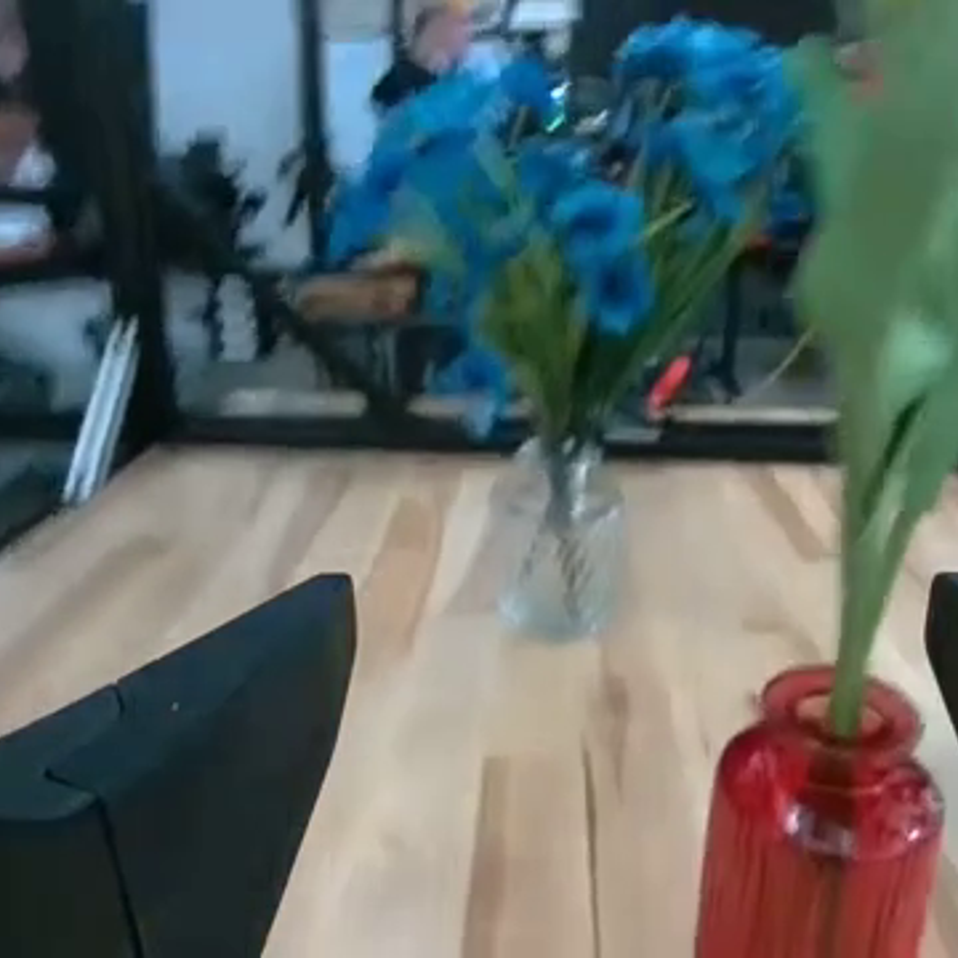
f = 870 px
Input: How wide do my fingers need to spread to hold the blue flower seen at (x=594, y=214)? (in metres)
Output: 0.03 m
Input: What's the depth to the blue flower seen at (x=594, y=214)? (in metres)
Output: 0.35 m
